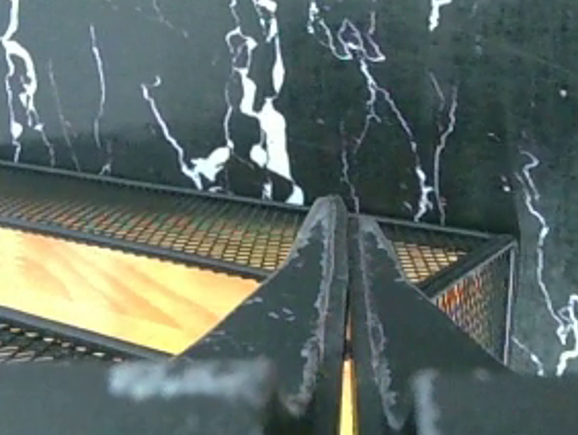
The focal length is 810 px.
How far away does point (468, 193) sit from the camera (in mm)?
279

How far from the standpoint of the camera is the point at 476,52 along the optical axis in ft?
0.882

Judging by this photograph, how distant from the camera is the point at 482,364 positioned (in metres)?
0.081

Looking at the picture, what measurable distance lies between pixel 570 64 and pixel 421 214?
0.075 m

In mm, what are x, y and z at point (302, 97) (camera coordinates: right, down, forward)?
(5, -46, 306)

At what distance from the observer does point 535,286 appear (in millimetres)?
272

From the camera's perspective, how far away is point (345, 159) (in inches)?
11.85

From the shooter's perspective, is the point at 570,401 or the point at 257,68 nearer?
the point at 570,401

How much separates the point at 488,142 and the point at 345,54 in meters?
0.063

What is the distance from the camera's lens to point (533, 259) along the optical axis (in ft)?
0.889

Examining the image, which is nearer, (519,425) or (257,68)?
(519,425)

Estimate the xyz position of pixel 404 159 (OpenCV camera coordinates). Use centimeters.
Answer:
(4.2, -2.1, 28.9)

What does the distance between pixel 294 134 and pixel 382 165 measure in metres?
0.038

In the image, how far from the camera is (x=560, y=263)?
266mm

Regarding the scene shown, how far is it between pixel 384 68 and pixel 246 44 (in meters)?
0.060

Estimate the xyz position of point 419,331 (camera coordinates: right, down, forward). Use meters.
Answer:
(0.014, 0.012, 0.088)

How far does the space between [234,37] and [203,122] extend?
3.7 cm

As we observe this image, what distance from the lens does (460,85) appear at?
27.3cm

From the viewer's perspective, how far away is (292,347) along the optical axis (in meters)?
0.086
